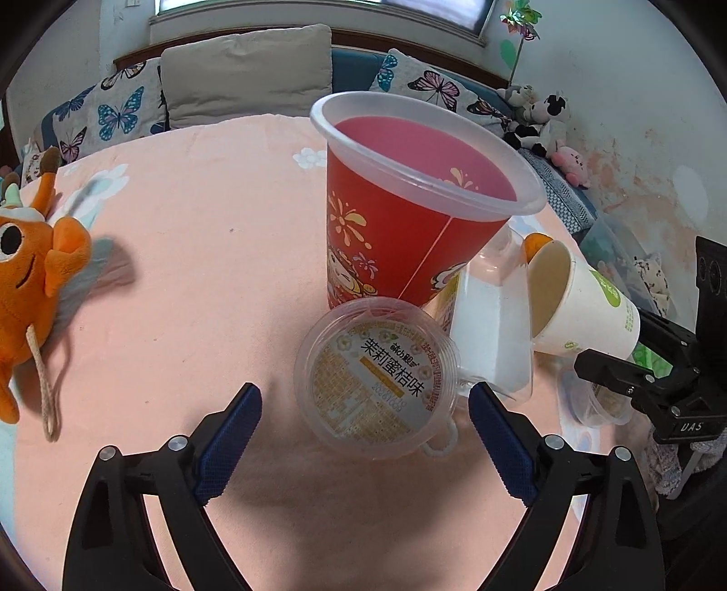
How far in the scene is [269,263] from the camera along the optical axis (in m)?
0.176

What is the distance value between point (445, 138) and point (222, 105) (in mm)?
918

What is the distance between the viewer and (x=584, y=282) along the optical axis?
117 millimetres

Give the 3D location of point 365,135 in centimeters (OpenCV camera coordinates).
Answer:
(0.1, -8.0, 11.1)

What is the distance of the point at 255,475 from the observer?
0.111 m

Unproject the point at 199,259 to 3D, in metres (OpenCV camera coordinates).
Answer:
(-0.112, -0.034, 0.166)

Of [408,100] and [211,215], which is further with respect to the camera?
[211,215]

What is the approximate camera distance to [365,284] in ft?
0.379

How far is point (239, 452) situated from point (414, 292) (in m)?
0.093

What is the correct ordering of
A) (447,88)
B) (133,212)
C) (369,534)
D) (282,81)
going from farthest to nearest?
(447,88) > (282,81) > (133,212) > (369,534)

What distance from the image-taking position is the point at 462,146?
0.114 metres

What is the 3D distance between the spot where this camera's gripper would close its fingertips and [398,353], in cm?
2.5

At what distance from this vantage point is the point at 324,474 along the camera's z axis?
11.9cm

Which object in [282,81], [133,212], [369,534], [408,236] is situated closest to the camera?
[408,236]

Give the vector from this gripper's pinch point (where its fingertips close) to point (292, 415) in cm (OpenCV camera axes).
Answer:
(-3.5, 1.9, 0.1)

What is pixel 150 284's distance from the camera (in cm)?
14.9

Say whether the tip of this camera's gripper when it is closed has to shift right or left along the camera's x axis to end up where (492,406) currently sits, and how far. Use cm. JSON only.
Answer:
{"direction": "right", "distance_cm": 4.8}

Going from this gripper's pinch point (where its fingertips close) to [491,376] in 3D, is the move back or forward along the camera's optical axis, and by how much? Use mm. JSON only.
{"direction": "forward", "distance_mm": 35}

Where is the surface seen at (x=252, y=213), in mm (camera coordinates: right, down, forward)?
(-85, -74, 196)

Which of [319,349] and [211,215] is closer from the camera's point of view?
[319,349]

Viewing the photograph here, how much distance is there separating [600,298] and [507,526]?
0.145m

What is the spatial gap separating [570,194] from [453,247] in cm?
108.7

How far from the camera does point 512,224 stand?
0.904 ft

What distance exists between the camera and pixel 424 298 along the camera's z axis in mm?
121

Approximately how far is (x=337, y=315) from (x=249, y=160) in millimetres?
216

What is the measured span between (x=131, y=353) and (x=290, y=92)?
2.996 feet

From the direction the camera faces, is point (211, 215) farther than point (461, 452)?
Yes
